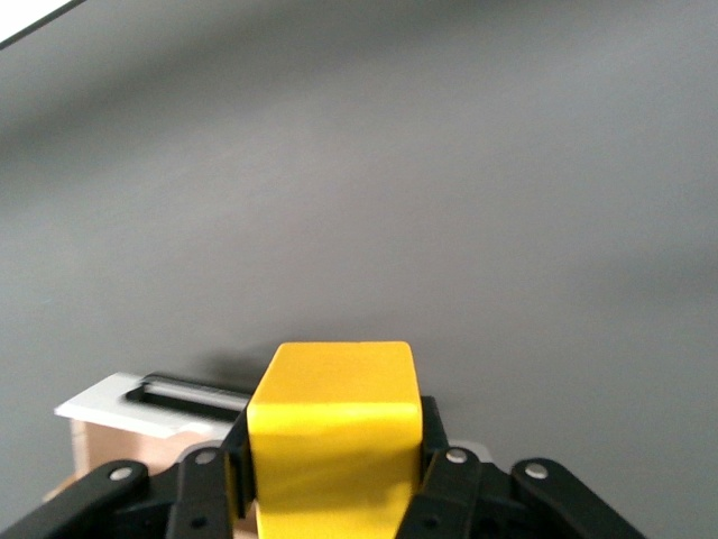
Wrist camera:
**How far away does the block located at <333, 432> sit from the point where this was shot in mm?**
124

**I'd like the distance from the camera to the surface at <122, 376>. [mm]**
569

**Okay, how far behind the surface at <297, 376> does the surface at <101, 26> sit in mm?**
391

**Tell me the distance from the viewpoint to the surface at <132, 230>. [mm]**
602

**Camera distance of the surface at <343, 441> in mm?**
124

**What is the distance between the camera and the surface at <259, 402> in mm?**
126

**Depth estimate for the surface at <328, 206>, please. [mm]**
533

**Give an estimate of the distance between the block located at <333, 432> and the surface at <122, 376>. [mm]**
549

